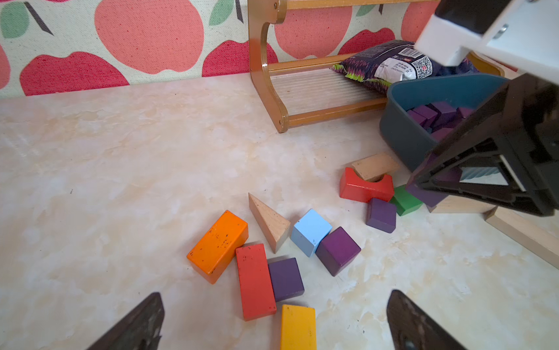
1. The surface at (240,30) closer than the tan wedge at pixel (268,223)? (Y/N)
N
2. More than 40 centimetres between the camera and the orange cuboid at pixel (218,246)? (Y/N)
N
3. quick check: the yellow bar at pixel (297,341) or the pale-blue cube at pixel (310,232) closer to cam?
The yellow bar
